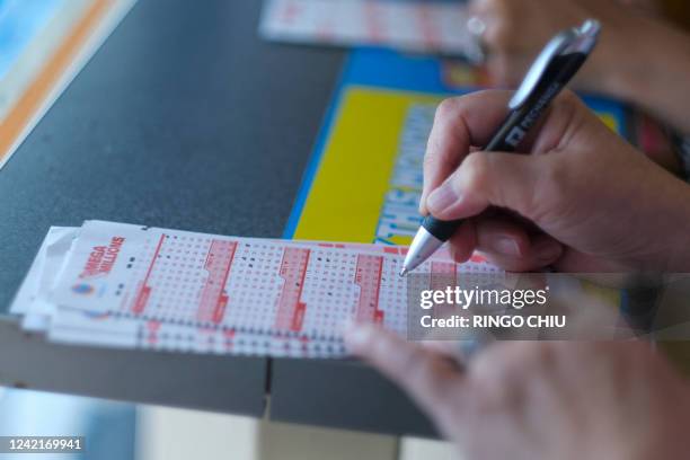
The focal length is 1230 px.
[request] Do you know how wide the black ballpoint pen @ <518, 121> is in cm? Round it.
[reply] 1
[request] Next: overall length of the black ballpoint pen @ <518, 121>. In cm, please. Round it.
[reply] 13
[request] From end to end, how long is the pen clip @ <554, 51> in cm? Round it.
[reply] 5
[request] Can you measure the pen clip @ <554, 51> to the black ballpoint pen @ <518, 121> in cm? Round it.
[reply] 3
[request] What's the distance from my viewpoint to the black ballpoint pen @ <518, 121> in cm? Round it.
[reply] 51
